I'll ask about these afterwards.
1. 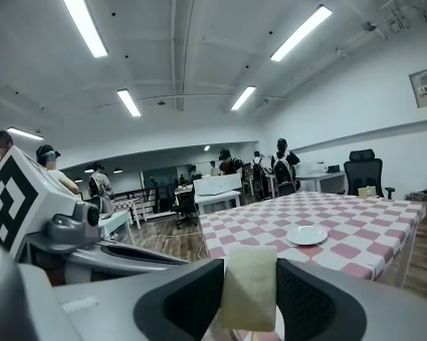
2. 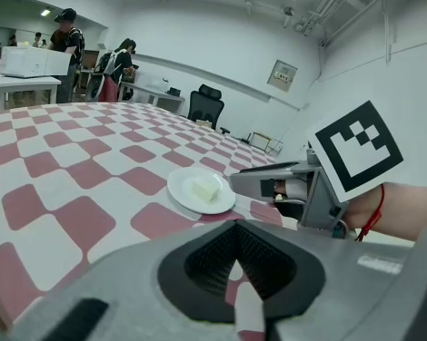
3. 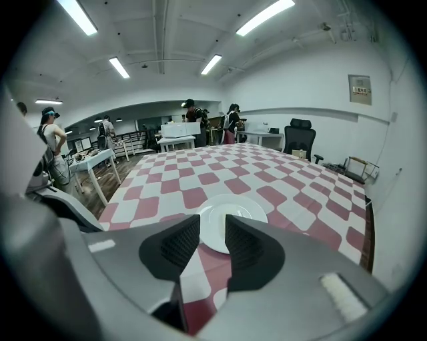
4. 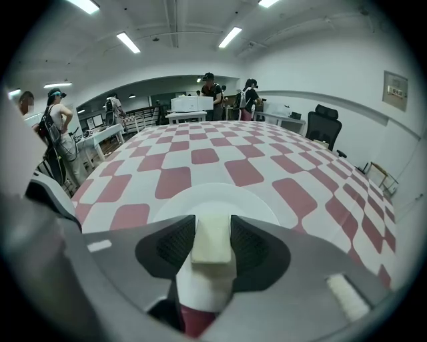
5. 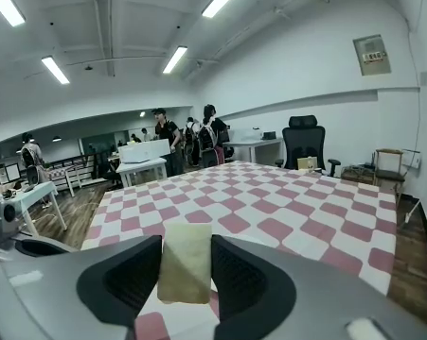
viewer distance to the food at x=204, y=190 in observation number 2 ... 28 cm
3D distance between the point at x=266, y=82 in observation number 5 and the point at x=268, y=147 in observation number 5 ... 140 cm
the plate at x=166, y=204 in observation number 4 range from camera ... 13 cm
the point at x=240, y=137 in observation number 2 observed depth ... 287 cm
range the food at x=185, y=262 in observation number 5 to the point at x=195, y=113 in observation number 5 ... 571 cm
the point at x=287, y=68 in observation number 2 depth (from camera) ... 203 cm
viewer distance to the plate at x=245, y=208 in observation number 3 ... 23 cm
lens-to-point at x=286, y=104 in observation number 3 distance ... 205 cm
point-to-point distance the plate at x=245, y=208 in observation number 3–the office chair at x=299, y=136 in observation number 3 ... 179 cm
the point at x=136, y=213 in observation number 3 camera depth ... 21 cm
